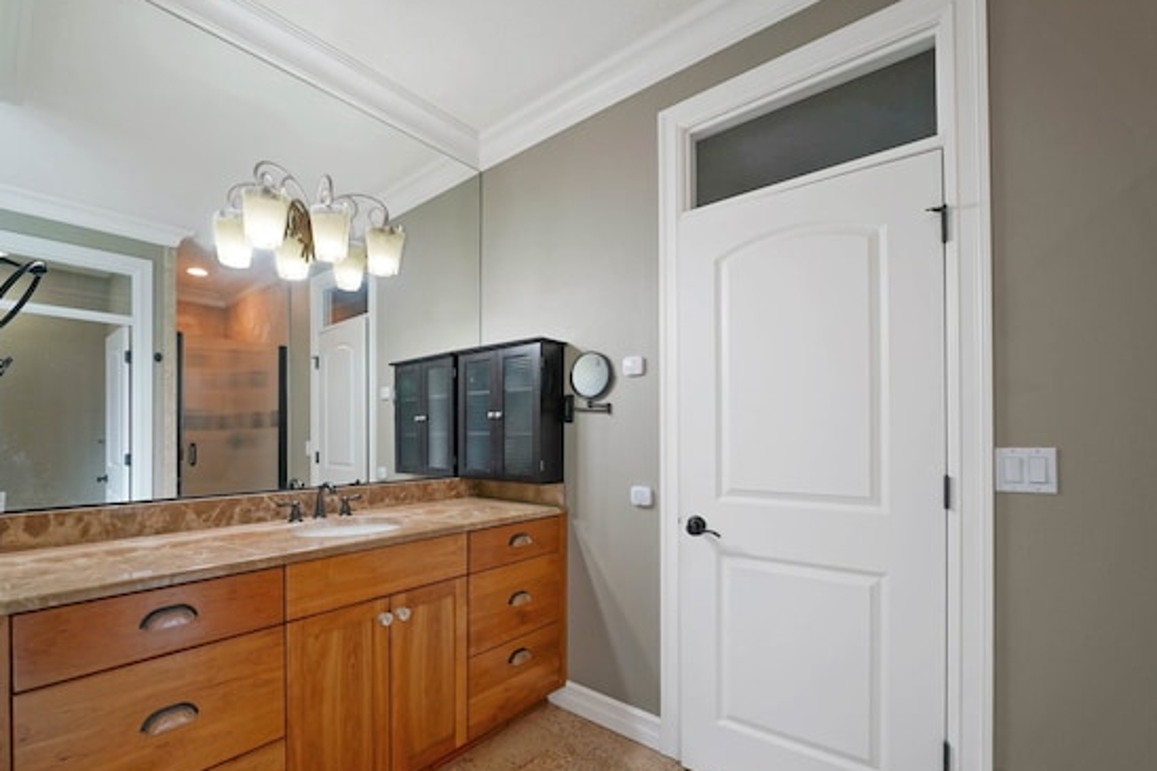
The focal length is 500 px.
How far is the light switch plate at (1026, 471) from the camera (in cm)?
131.6
